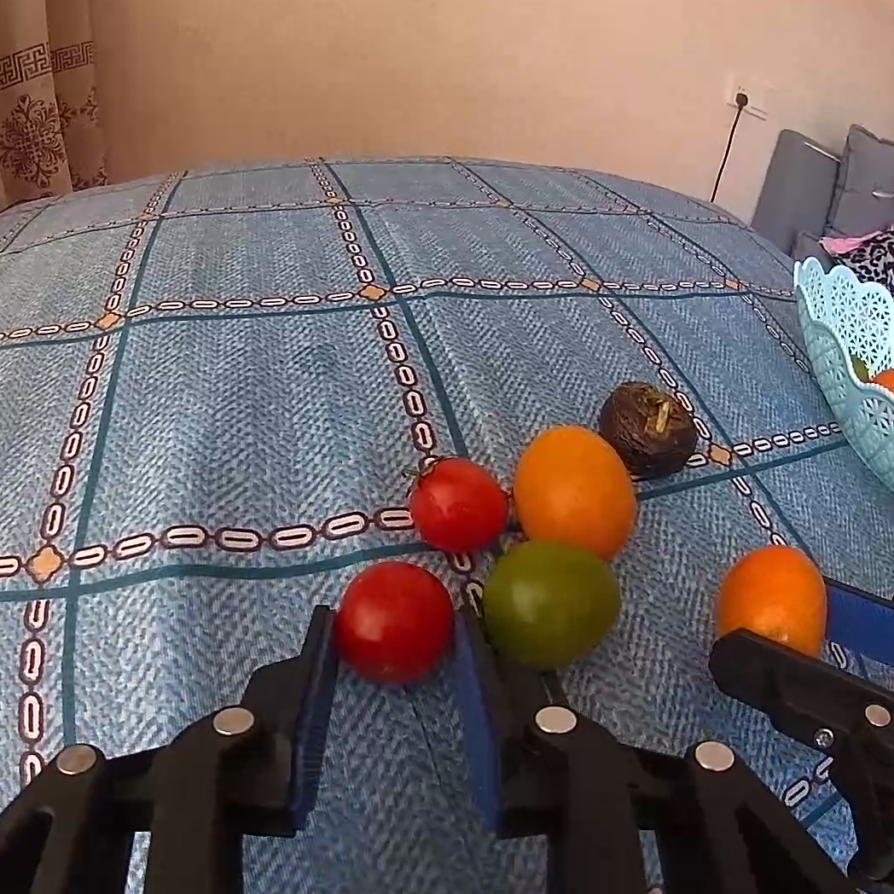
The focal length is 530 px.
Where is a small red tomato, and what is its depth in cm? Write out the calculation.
Location: (393, 624)
Edge pixels: (394, 560), (394, 682)
Size in the image = 682 - 560 = 122 px
True size ≈ 2.8 cm
Depth = focal length × true size / size in the image = 530 × 2.8 / 122 = 12.2 cm
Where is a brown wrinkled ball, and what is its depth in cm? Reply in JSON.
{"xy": [644, 423], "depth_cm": 16.9}
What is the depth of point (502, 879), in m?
0.096
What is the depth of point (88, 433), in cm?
16.7
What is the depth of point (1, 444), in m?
0.159
